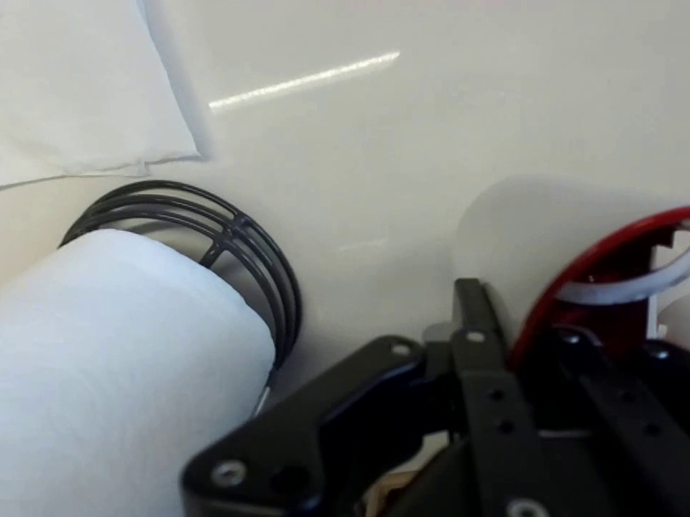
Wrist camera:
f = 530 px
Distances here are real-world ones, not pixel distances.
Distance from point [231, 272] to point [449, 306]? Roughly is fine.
approximately 6 in
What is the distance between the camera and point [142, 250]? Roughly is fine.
approximately 12 in
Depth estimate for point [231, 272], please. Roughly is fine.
approximately 14 in
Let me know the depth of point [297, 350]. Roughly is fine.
approximately 16 in
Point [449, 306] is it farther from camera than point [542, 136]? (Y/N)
Y
